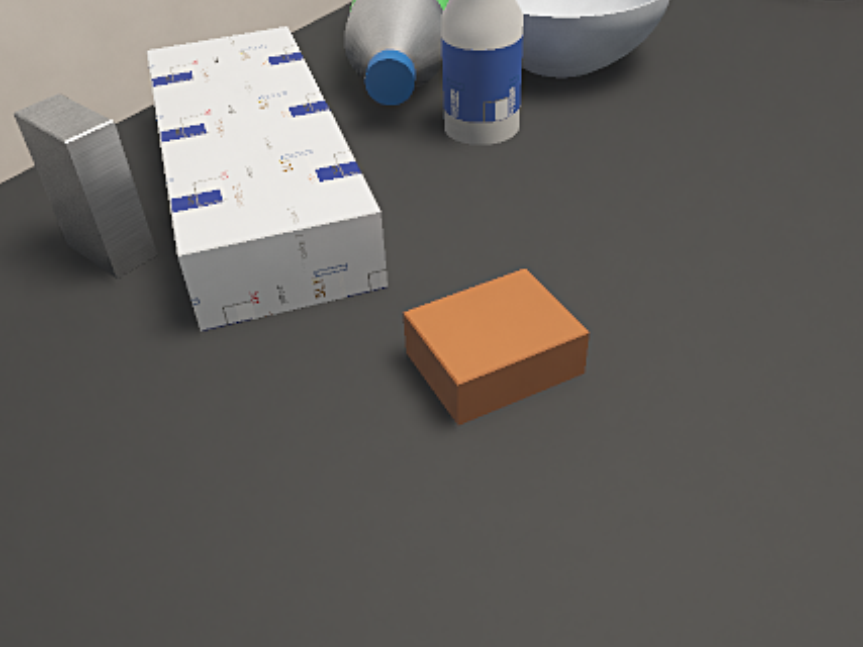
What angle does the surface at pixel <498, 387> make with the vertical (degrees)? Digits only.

0

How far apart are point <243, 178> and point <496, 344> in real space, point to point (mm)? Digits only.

156

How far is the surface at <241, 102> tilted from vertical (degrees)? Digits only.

90

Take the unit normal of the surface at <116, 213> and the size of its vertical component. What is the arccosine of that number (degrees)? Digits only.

90

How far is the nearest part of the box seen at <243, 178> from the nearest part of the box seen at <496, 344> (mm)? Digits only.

46

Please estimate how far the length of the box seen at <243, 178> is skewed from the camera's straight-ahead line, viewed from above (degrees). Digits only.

16

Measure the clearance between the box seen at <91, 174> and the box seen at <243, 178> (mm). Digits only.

15

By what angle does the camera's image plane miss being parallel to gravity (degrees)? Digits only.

42

